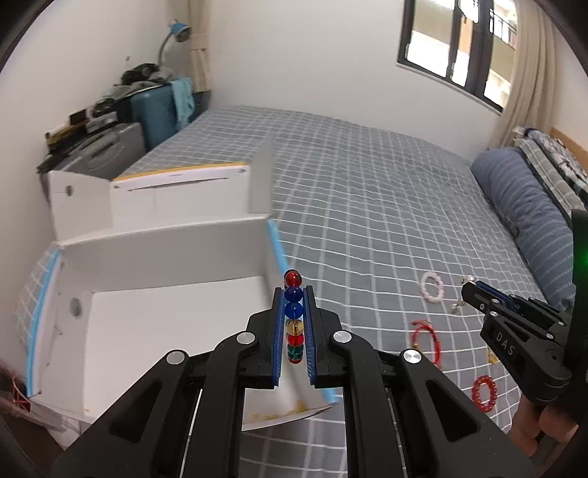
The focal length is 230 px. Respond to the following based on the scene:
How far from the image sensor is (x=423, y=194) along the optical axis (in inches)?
27.18

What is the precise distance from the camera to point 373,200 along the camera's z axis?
610 mm

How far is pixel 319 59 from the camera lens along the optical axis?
842 mm

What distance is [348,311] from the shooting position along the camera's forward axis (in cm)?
33.6

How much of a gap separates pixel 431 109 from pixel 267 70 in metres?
0.883

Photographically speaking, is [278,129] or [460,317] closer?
[460,317]

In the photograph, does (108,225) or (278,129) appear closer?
(108,225)

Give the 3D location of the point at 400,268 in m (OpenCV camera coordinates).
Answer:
(0.219, 0.055, 0.417)

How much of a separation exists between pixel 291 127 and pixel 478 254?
88.1 cm

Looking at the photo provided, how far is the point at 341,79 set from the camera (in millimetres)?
898

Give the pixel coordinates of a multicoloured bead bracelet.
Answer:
(293, 316)

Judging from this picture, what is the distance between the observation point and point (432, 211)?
61.7 centimetres

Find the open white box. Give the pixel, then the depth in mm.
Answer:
[158,324], 277 mm

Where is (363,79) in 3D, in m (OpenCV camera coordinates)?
(0.354, -0.807, 0.872)

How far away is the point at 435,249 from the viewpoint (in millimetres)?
477

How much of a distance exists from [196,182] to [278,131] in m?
0.576

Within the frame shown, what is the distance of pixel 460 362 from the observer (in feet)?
0.857

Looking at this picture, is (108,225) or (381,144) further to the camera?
(381,144)

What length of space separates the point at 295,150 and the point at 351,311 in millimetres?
661
